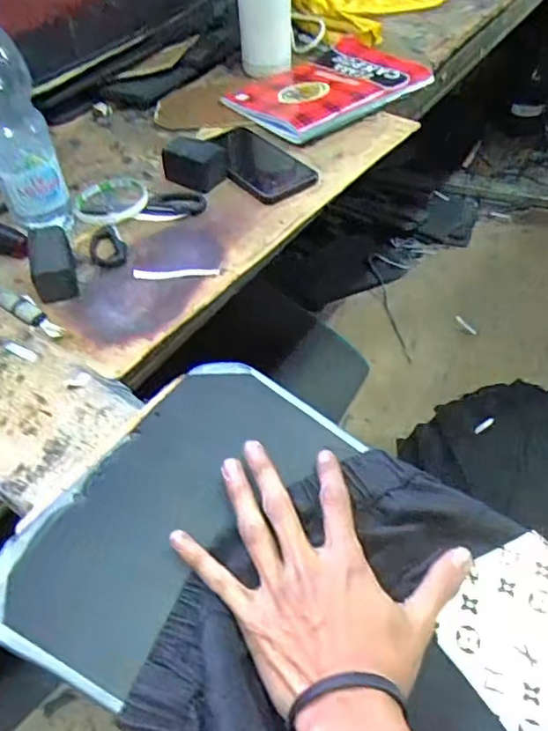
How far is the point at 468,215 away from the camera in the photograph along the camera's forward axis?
1.80 meters

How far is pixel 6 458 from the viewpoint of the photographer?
451 mm

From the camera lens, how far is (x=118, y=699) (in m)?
0.34

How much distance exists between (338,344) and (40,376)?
1012mm

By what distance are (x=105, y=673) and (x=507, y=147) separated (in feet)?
6.76

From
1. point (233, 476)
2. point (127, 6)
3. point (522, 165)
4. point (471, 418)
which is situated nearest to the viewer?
point (233, 476)

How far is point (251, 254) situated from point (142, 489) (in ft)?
0.92

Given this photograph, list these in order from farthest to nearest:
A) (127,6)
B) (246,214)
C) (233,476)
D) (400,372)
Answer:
(400,372) > (127,6) > (246,214) > (233,476)

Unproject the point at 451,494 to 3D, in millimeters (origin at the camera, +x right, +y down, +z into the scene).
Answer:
(125, 91, 410)

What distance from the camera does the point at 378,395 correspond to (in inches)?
56.48

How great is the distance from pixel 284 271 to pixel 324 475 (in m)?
1.23

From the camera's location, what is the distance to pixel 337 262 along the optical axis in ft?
5.42

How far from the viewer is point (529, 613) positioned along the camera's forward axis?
376 mm

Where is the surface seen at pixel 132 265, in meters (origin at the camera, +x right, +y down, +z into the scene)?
(-0.145, -0.103, 0.596)

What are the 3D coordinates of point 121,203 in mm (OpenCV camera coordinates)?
(-174, -186, 663)

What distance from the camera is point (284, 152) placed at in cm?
71.9

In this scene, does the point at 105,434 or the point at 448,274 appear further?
the point at 448,274

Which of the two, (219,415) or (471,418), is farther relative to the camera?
(471,418)

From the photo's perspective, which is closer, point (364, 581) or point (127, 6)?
point (364, 581)

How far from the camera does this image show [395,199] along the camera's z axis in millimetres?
1718

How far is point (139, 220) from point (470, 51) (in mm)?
655

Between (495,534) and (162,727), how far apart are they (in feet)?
0.80

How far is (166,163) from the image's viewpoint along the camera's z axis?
26.47 inches
